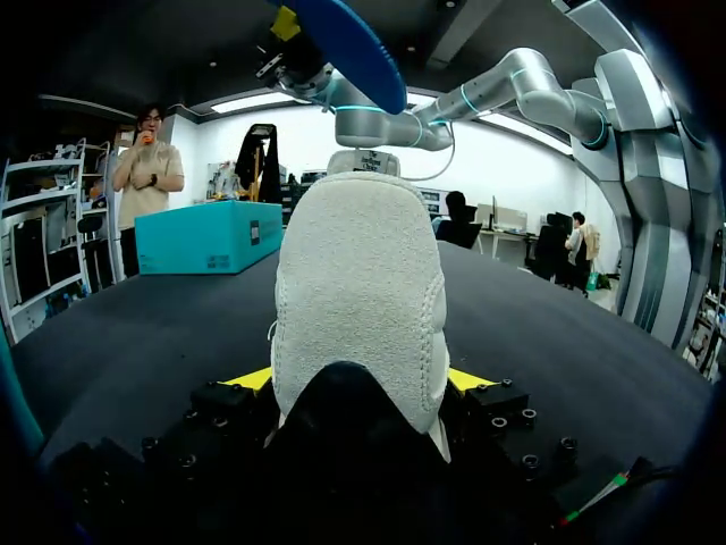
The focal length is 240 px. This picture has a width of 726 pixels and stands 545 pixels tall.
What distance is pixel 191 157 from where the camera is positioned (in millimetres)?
2708

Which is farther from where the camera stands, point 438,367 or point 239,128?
point 239,128

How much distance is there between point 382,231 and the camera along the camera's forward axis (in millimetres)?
73

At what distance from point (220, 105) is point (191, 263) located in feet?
10.994

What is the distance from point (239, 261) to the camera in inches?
16.83

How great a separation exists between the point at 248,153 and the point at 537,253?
11.951ft

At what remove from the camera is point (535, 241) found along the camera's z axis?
9.529ft

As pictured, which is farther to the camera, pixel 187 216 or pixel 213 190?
pixel 213 190

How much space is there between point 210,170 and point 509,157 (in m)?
4.729

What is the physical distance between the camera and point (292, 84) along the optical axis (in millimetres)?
271

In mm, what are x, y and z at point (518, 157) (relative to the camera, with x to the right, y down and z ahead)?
(2640, -2025, 2994)

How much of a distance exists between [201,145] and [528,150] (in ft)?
17.809

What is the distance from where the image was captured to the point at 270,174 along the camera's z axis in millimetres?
2221

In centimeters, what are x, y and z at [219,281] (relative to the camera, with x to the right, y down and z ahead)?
(-25.3, 0.5, 37.6)

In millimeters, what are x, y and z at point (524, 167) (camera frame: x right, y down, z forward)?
(2758, -1870, 3034)

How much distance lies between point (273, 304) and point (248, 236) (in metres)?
0.258

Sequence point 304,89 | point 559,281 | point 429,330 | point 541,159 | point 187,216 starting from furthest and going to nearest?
1. point 541,159
2. point 559,281
3. point 187,216
4. point 304,89
5. point 429,330

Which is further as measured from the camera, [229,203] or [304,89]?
[229,203]

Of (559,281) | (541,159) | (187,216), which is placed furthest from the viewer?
(541,159)

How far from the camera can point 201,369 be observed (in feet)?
0.484

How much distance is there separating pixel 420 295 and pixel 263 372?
2.87 inches

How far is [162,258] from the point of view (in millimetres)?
390

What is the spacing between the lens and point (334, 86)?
0.331m
